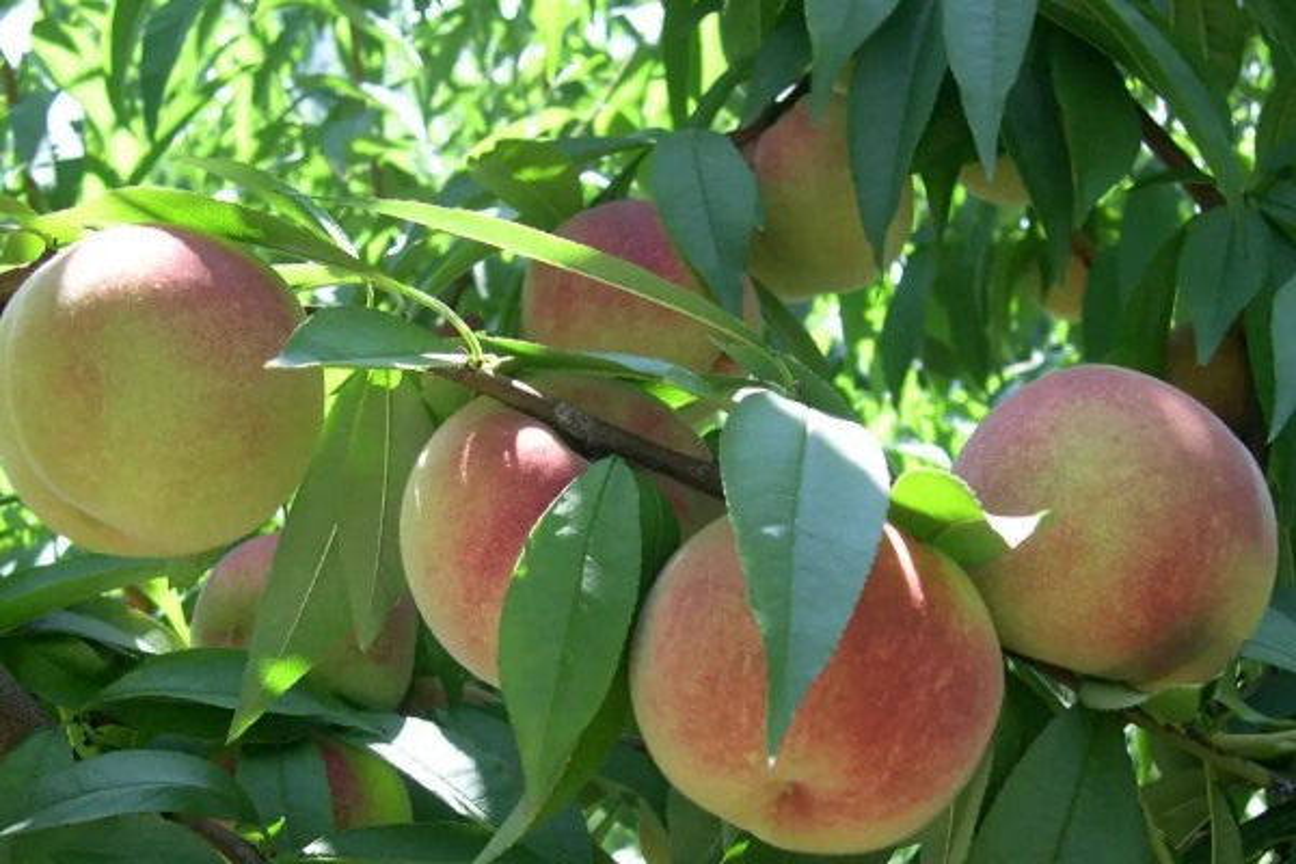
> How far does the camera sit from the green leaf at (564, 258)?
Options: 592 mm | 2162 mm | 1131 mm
592 mm
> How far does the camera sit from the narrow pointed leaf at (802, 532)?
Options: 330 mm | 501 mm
501 mm
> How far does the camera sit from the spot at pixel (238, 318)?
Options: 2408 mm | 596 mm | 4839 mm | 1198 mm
596 mm
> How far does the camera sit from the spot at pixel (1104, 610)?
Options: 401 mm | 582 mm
582 mm
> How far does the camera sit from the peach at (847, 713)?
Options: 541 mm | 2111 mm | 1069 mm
541 mm
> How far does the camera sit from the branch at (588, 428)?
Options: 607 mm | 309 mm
607 mm
